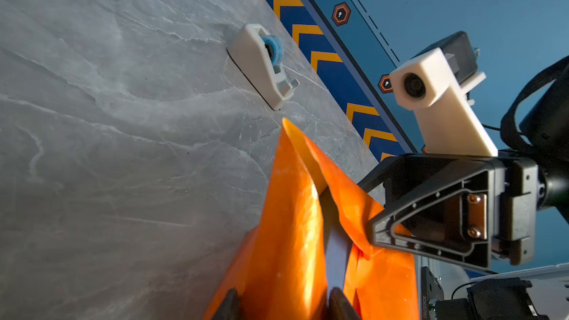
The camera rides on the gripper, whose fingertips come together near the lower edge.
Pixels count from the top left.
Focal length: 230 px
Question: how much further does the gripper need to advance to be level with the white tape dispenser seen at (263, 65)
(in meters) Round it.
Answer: Roughly 0.31 m.

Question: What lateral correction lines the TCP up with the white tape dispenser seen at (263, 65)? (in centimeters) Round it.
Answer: Left: 3 cm.

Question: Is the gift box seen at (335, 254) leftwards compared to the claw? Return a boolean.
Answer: False

